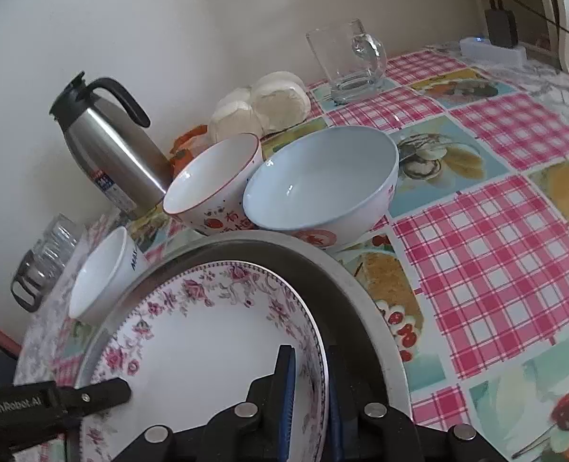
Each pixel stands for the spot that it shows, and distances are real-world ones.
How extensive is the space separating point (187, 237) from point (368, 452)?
311 mm

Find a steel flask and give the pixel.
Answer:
(109, 146)

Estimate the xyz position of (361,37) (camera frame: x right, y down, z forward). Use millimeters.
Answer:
(90, -253, 304)

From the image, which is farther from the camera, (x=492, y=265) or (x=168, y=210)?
(x=168, y=210)

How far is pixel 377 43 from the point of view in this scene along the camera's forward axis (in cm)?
29.5

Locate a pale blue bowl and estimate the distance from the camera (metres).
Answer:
(323,184), 0.226 metres

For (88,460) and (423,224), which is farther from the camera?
(423,224)

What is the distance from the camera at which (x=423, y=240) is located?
0.602ft

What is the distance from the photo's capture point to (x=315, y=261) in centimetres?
14.1

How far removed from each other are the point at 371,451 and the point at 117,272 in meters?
0.262

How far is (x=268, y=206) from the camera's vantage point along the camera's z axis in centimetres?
21.8

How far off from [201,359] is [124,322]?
72 mm

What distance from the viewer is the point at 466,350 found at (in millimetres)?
123

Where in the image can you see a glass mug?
(345, 62)

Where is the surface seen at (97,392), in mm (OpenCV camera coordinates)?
(-121, 94, 134)

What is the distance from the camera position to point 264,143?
0.398m

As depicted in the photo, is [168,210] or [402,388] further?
[168,210]

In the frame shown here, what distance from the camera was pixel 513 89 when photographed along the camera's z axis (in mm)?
251

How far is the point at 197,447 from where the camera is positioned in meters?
0.059

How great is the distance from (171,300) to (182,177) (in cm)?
16.4
